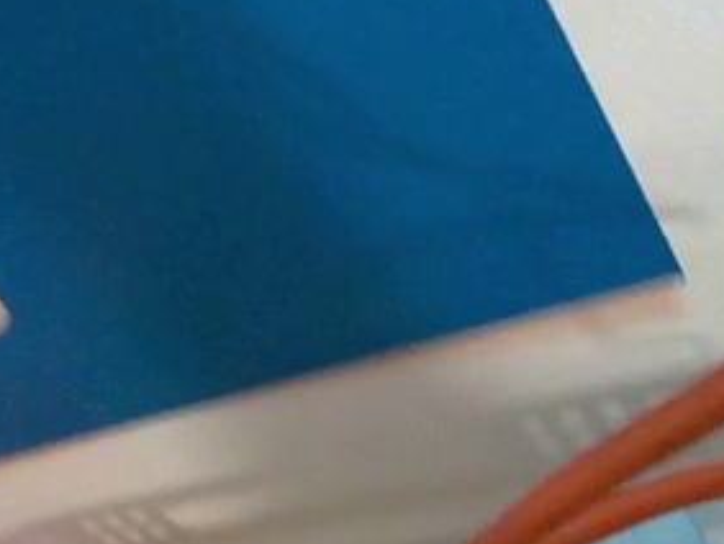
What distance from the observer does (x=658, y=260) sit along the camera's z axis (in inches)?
11.88

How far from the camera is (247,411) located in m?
0.384

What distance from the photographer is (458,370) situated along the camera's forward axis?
35.3 cm

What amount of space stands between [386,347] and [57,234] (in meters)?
0.114

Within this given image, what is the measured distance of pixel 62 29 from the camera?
0.254 metres

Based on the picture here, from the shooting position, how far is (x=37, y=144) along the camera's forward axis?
28.5cm

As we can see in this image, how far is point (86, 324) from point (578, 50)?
0.195 metres

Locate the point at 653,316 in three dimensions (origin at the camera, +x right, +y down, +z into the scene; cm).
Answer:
(9.2, 1.4, 32.2)

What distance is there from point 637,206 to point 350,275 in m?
0.089

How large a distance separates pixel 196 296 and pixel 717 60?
175mm

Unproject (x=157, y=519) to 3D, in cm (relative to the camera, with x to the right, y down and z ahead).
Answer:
(-9.4, 11.4, 46.0)

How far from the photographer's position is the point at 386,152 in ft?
0.910

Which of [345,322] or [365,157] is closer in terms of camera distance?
[365,157]

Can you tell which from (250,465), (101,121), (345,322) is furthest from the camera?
(250,465)

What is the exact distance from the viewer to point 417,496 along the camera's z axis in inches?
16.64

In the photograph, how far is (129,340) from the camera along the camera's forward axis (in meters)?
0.354

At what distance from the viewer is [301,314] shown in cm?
33.5

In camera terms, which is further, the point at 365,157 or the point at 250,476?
the point at 250,476

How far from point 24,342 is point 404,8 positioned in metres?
0.198

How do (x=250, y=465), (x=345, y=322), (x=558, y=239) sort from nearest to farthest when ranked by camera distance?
(x=558, y=239) < (x=345, y=322) < (x=250, y=465)

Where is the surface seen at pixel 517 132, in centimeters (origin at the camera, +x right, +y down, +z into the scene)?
(4.1, -3.7, 26.8)

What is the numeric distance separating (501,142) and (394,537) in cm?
24.1

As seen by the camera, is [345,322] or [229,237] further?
[345,322]
